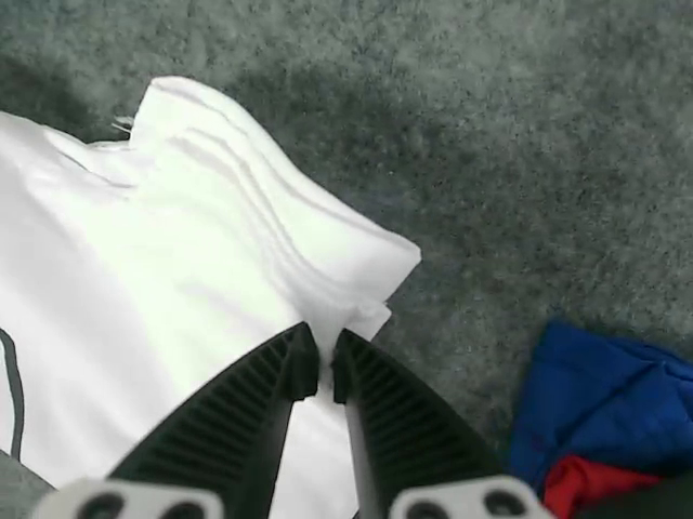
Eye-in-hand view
(1) Depth reading at the point at [414, 53]? Measure in centimeters. Reply in plain English.
Solution: The depth of the point at [414, 53] is 19.3 cm.
(2) Need to know if the point at [76, 42] is further from the camera than the point at [641, 251]. (Y/N)
Solution: N.
(3) I'd like to know the distance between the point at [414, 53] and the point at [587, 320]. Measure in centimeters. Reply in plain English.
Solution: The straight-line distance between the point at [414, 53] and the point at [587, 320] is 14.2 cm.
